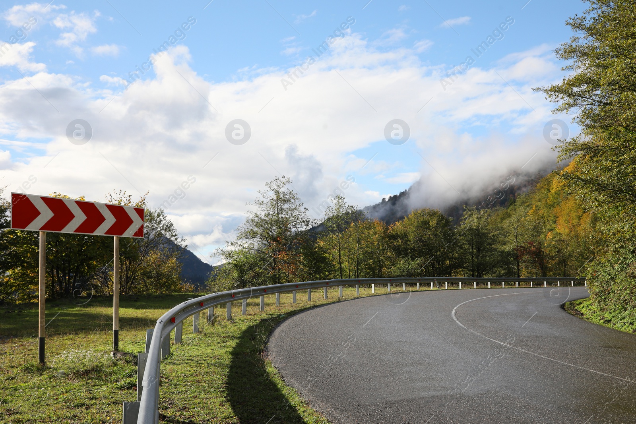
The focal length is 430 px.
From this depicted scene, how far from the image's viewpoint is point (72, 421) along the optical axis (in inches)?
172

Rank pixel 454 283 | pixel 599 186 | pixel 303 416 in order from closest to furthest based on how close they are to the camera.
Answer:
pixel 303 416 → pixel 599 186 → pixel 454 283

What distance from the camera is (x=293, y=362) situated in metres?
7.32

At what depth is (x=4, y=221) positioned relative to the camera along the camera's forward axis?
2262cm

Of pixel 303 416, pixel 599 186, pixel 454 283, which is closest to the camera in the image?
pixel 303 416

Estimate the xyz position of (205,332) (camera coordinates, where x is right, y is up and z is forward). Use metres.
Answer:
(-2.70, -2.88, 10.24)

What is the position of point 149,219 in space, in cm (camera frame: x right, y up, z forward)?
(-1453, -65, 3684)

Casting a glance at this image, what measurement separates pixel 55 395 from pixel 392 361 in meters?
4.97

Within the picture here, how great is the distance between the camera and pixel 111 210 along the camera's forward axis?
8.16 m

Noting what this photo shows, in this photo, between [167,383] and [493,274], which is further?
[493,274]

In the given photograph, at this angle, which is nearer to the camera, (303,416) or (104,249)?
(303,416)

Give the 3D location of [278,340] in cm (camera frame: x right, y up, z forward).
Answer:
(-86, -284, 940)

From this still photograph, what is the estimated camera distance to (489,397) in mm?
5445

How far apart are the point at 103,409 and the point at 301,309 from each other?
10.8 meters

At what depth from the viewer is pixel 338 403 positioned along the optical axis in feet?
17.1

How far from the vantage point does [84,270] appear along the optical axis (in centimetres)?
2427

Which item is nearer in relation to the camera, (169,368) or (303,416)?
(303,416)

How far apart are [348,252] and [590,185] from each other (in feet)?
131

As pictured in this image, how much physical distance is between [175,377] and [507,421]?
4.26 metres

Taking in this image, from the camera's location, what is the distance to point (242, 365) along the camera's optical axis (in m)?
7.08

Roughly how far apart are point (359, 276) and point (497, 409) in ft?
174

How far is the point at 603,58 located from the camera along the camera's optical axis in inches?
567

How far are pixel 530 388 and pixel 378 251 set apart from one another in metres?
55.2
